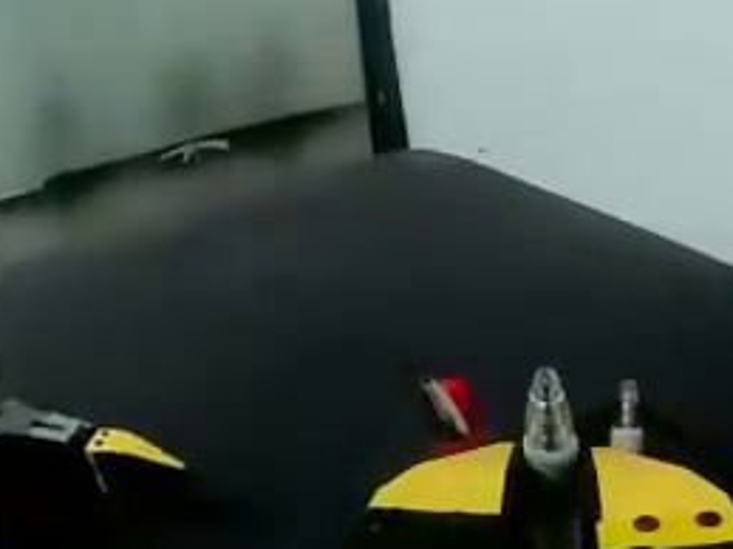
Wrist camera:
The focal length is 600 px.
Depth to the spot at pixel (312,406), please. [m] ~0.390 m.
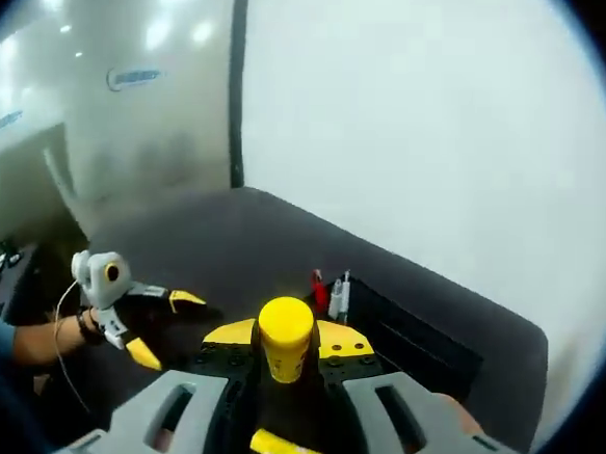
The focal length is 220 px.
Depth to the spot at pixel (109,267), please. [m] ~0.220 m.
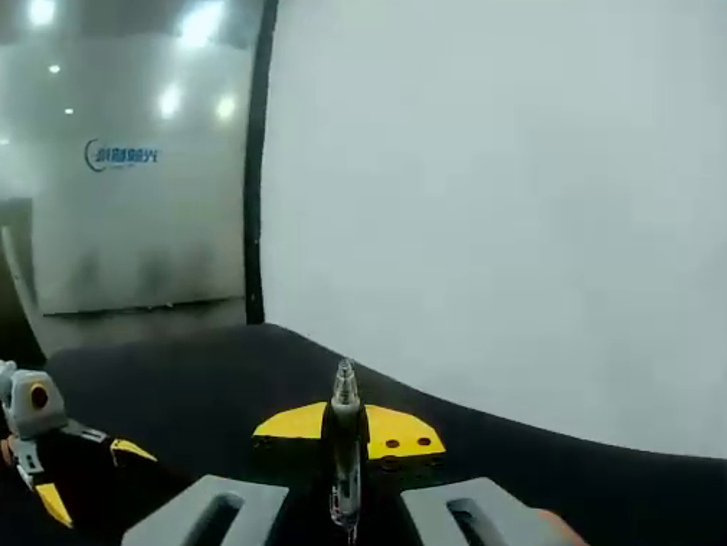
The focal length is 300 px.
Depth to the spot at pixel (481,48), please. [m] ~0.358 m.
